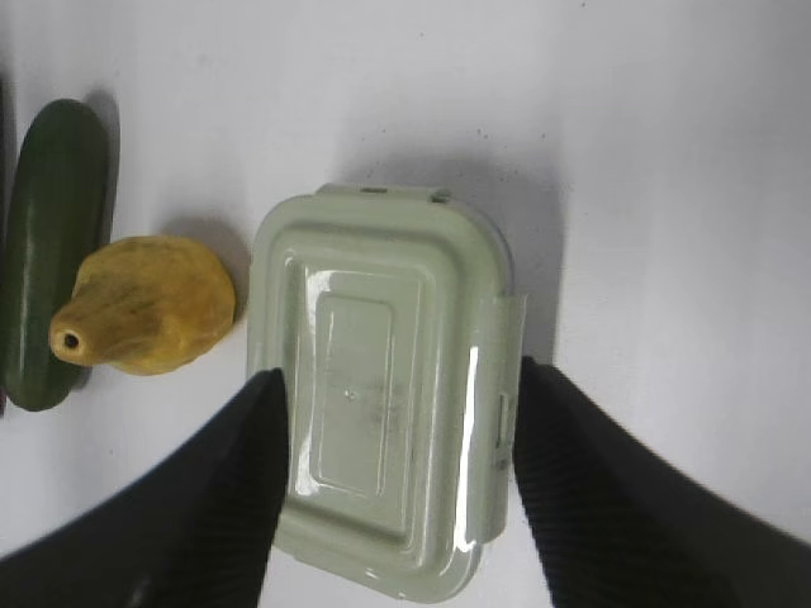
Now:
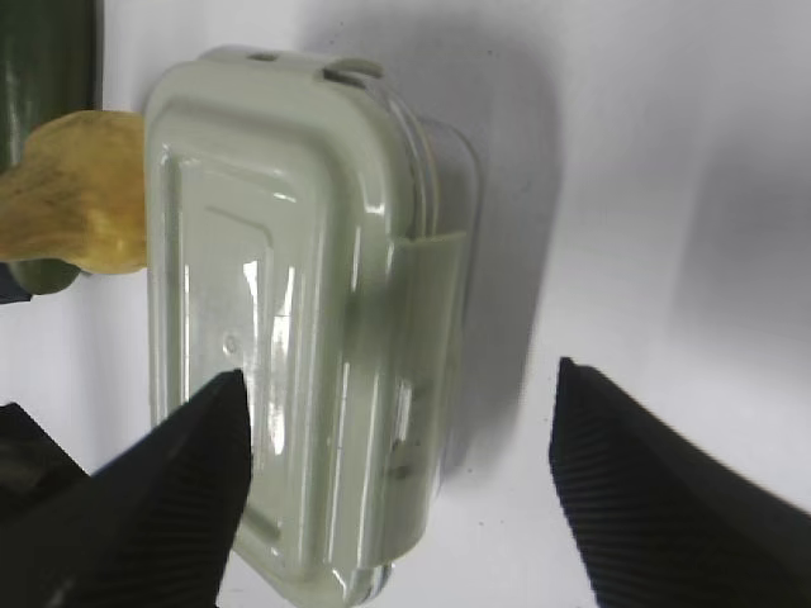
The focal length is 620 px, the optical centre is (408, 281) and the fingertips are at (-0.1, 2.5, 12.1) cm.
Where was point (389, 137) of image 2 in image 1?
[487, 234]
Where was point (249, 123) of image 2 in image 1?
[375, 233]
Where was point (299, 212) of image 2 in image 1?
[425, 288]
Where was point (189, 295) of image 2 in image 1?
[306, 364]
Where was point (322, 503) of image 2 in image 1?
[445, 498]
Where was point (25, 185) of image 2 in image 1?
[111, 299]
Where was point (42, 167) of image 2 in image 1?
[118, 284]
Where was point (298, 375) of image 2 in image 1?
[424, 403]
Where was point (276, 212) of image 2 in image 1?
[401, 291]
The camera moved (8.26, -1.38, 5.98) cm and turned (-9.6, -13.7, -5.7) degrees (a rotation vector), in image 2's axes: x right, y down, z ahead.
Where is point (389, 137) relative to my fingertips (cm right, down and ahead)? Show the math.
Match in image 1: (487, 234)
Lens distortion: small
Corrected for the turn = (487, 234) rotated by (9.6, 13.7, 5.7) degrees = (660, 137)
Disparity in x = 660 - 389 = 271 px
Pixels from centre = 660 - 408 = 252 px
Depth = (focal length * move right - pixels from centre * move ahead) / disparity = (620 * 8.26 - 252 * 5.98) / 271 = (5121.2 - 1506.96) / 271 = 3614.24 / 271 = 13.3 cm
Right of the camera = (x - centre x) * depth / focal length = (389 - 408) * 13.3 / 620 = -0.4 cm
Down from the camera = (y - centre y) * depth / focal length = (137 - 281) * 13.3 / 620 = -3.1 cm
From the fingertips = (right, down, depth) - fingertips = (-0.4, -3.1, 13.3) - (-0.1, 2.5, 12.1) = (-0.3, -5.6, 1.2) cm
Is that point where the fingertips would close? no
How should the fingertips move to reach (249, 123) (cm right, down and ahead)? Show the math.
Match in image 1: (375, 233)
Lens distortion: small
Corrected for the turn = (375, 233) rotated by (9.6, 13.7, 5.7) degrees = (537, 128)
Disparity in x = 537 - 249 = 288 px
Pixels from centre = 537 - 408 = 129 px
Depth = (focal length * move right - pixels from centre * move ahead) / disparity = (620 * 8.26 - 129 * 5.98) / 288 = (5121.2 - 771.42) / 288 = 4349.78 / 288 = 15.1 cm
Right of the camera = (x - centre x) * depth / focal length = (249 - 408) * 15.1 / 620 = -3.9 cm
Down from the camera = (y - centre y) * depth / focal length = (123 - 281) * 15.1 / 620 = -3.8 cm
From the fingertips = (right, down, depth) - fingertips = (-3.9, -3.8, 15.1) - (-0.1, 2.5, 12.1) = (-3.8, -6.3, 3.0) cm
Is that point where the fingertips would close? no
